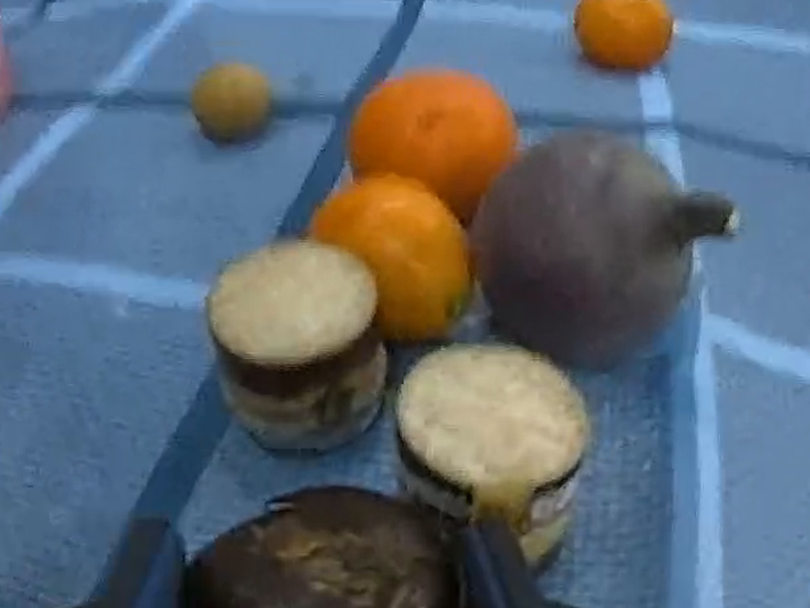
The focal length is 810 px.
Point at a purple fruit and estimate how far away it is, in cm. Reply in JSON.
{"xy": [586, 266], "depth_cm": 15.1}
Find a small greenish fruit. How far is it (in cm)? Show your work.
Location: (232, 101)
Endpoints: (191, 103), (273, 103)
Span in pixels = 273 - 191 = 82 px
Real span ≈ 2.8 cm
Distance = focal length · real span / span in pixels = 810 · 2.8 / 82 = 27.7 cm
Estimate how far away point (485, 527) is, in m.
0.113
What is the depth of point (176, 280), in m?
0.213
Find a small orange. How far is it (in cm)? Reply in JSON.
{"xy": [622, 28], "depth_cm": 28.0}
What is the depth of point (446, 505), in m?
0.124
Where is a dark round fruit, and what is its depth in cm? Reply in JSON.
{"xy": [324, 604], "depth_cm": 10.6}
